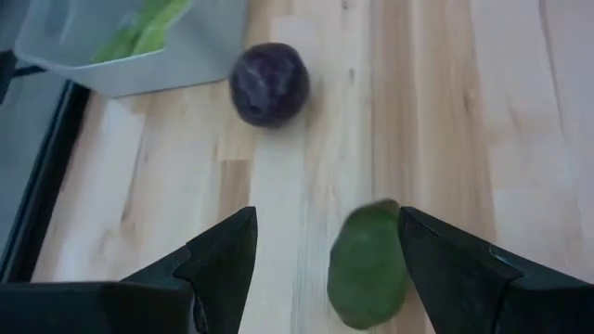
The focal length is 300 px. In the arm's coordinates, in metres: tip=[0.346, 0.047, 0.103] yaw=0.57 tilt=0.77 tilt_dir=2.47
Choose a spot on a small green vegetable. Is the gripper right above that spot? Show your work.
Small green vegetable: at (368, 264)
Spot straight below the gripper: (354, 245)
Gap right in the picture: about 0.007 m
Gap up in the picture: about -0.012 m
Picture right, in the arm's axes = (cos(yaw), sin(yaw)) = (cos(0.57), sin(0.57)) = (0.842, 0.540)
Picture up, in the arm's axes = (-sin(yaw), cos(yaw)) = (-0.540, 0.842)
Move = gap right * picture right + gap up * picture up = 0.007 * (0.842, 0.540) + (-0.012) * (-0.540, 0.842) = (0.012, -0.006) m
New position = tip + move = (0.346, 0.047) + (0.012, -0.006) = (0.358, 0.041) m
Length of the move = sqrt(0.012^2 + (-0.006)^2) = 0.013 m
Lined up (within 0.02 m)? 0.013 < 0.02, so yes
